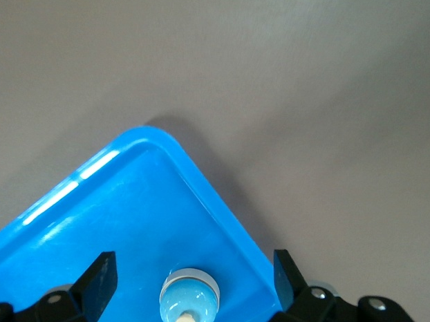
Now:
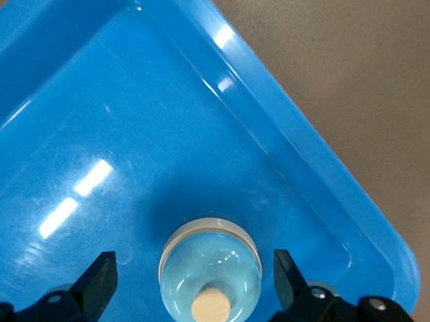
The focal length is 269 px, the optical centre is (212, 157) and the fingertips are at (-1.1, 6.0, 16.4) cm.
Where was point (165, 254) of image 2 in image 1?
[164, 289]
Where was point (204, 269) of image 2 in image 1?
[184, 302]
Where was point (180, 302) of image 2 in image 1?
[170, 319]
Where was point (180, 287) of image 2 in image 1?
[170, 311]
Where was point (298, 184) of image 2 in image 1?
[246, 256]
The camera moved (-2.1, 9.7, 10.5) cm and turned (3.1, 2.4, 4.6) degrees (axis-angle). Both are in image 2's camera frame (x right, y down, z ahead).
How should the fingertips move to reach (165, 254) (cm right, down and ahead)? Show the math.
In image 1: (164, 289)
Lens distortion: small
Without the rotation = (164, 289) rotated by (-3.1, -2.4, -4.6) degrees = (162, 313)
Disparity in y = 313 - 254 = 59 px
Pixels from centre = 313 - 157 = 156 px
Depth = (focal length * move down - pixels from centre * move ahead) / disparity = (269 * 9.7 - 156 * 10.5) / 59 = (2609.3 - 1638) / 59 = 971.3 / 59 = 16.5 cm
Right of the camera = (x - centre x) * depth / focal length = (165 - 212) * 16.5 / 269 = -2.9 cm
Down from the camera = (y - centre y) * depth / focal length = (254 - 157) * 16.5 / 269 = 5.9 cm
From the fingertips = (right, down, depth) - fingertips = (-2.9, 5.9, 16.5) - (-1.1, 6.0, 16.4) = (-1.8, -0.1, 0.1) cm
Between the fingers? yes
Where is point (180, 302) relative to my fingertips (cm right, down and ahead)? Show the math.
In image 1: (170, 319)
Lens distortion: too large to triangulate
Depth: about 14.5 cm
Right of the camera = (x - centre x) * depth / focal length = (180 - 212) * 14.5 / 269 = -1.7 cm
Down from the camera = (y - centre y) * depth / focal length = (302 - 157) * 14.5 / 269 = 7.8 cm
From the fingertips = (right, down, depth) - fingertips = (-1.7, 7.8, 14.5) - (-1.1, 6.0, 16.4) = (-0.6, 1.8, -1.9) cm
Between the fingers? maybe
